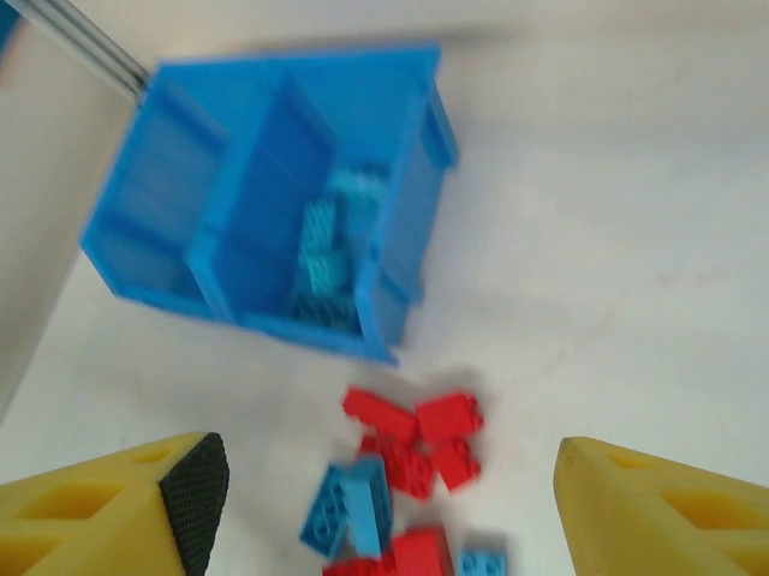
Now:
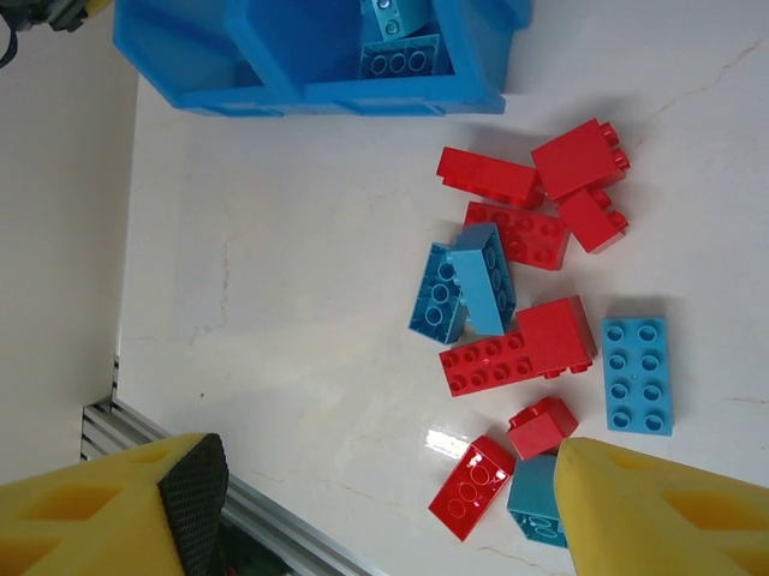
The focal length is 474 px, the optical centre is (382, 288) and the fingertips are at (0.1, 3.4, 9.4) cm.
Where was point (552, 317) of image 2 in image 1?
[421, 546]
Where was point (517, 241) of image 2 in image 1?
[398, 471]
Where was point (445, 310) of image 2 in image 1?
[332, 526]
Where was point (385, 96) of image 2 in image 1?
[307, 336]
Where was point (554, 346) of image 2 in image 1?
[420, 572]
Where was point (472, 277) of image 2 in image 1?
[359, 501]
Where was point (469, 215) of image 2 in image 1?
[362, 444]
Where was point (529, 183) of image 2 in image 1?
[410, 428]
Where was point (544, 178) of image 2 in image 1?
[422, 427]
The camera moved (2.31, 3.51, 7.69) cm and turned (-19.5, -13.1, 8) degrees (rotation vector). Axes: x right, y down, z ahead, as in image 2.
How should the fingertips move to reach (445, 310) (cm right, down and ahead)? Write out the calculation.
Same point in image 1: (332, 526)
Lens distortion: small, but the point shifts too little to triangulate reliably
Depth by eye ≈ 32.2 cm
Right of the camera = (x - centre x) × depth / focal length = (445 - 382) × 32.2 / 474 = 4.3 cm
Down from the camera = (y - centre y) × depth / focal length = (310 - 288) × 32.2 / 474 = 1.5 cm
Offset = (right, down, depth) - fingertips = (4.3, 1.5, 32.2) - (0.1, 3.4, 9.4) = (4.2, -1.9, 22.8) cm
Between the fingers? no
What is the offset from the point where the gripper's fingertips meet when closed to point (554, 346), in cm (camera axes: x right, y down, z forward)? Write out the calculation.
Same point in image 1: (420, 572)
Lens distortion: small, but the point shifts too little to triangulate reliably
Depth by eye ≈ 27.1 cm
Right of the camera = (x - centre x) × depth / focal length = (554 - 382) × 27.1 / 474 = 9.8 cm
Down from the camera = (y - centre y) × depth / focal length = (346 - 288) × 27.1 / 474 = 3.3 cm
Offset = (right, down, depth) - fingertips = (9.8, 3.3, 27.1) - (0.1, 3.4, 9.4) = (9.7, -0.1, 17.7) cm
Between the fingers? no
